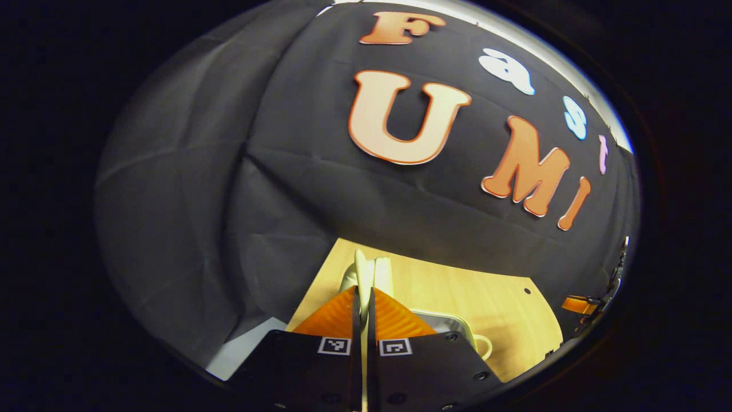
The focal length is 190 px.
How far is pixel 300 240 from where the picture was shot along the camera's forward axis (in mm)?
747

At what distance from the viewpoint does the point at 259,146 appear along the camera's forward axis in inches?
22.26

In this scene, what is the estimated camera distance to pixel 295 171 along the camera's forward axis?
2.020ft

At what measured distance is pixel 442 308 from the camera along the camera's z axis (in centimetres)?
51.8

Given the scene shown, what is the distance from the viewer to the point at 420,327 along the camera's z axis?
3.14 inches

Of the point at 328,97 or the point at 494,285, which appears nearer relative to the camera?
the point at 328,97

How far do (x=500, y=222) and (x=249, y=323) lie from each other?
1374 mm

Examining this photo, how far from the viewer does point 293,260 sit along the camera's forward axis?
744 mm

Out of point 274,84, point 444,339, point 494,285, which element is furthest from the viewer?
point 494,285

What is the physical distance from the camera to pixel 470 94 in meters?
0.39

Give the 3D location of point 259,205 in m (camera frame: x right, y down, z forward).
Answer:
(-0.427, -0.018, 0.646)

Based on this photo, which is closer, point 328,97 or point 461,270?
point 328,97

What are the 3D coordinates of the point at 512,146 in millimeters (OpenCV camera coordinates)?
(473, -231, 416)

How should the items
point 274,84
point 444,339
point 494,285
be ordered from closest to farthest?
point 444,339
point 274,84
point 494,285

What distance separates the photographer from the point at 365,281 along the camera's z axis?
5.07 inches

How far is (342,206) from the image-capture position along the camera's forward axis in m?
0.68

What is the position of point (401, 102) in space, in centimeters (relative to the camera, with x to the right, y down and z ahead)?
(11.4, -38.1, 48.0)

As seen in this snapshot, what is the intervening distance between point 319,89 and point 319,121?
0.14 meters

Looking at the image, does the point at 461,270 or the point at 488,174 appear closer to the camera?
the point at 488,174

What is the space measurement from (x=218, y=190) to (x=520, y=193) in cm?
108.5

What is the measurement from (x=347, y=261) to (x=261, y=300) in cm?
59.7

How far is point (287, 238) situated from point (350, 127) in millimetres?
562

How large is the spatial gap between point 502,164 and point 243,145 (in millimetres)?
917
